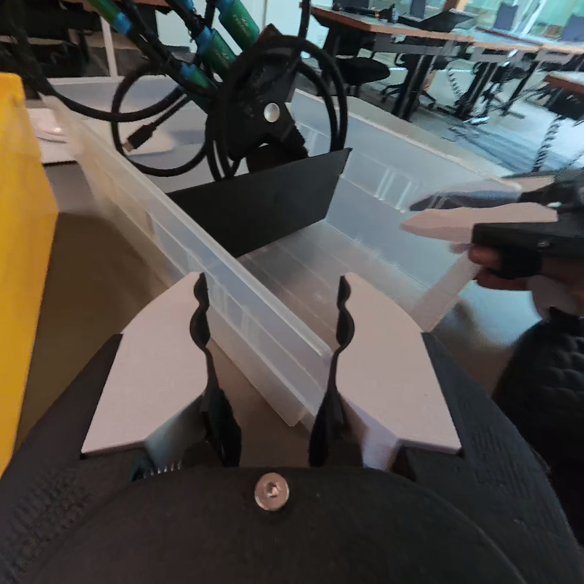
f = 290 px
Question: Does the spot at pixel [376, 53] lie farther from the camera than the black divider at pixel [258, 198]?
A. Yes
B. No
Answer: A.

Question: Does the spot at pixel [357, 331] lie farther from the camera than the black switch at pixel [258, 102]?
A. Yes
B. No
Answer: B.

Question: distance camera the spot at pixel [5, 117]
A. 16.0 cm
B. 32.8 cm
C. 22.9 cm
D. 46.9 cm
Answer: A.

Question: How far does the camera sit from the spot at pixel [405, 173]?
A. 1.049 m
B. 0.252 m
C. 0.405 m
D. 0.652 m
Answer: B.

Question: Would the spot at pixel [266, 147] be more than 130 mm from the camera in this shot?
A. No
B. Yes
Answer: B.

